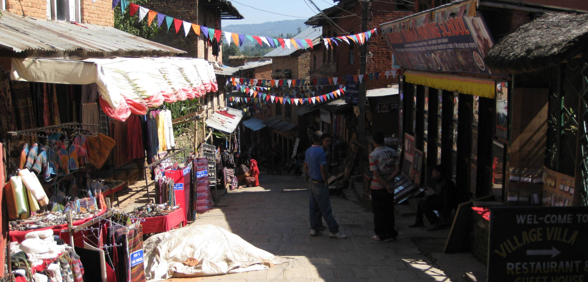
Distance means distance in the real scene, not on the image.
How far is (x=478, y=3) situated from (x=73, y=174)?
679cm

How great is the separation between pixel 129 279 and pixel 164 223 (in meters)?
2.31

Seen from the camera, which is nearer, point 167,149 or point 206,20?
point 167,149

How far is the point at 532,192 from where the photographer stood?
7256 mm

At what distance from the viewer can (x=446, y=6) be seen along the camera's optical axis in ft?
29.2

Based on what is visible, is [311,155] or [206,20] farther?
[206,20]

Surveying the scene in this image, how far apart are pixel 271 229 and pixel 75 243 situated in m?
4.16

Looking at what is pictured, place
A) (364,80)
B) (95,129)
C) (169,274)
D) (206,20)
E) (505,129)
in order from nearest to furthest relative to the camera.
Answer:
(169,274), (505,129), (95,129), (364,80), (206,20)

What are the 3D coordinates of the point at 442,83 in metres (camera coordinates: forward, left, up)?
(10.66, -3.13, 1.22)

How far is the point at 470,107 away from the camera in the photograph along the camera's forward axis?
1020cm

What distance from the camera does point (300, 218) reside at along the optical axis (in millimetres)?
10551

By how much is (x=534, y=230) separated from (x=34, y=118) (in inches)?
288

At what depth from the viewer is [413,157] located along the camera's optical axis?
43.2 ft

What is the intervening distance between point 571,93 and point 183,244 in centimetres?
554

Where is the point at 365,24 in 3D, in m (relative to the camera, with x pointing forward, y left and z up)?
(17.00, -2.40, 3.92)

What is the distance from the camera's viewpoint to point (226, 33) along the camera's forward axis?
11845mm

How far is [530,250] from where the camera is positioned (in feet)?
14.1

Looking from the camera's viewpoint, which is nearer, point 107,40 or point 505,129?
point 505,129

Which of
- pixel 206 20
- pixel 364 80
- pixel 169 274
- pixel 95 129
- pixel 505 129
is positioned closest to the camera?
pixel 169 274

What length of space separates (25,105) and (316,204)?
194 inches

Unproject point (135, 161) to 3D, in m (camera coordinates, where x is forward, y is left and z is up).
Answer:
(12.59, 3.96, -0.52)

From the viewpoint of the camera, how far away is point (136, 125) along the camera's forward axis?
1125 centimetres

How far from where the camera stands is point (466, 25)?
8.40 metres
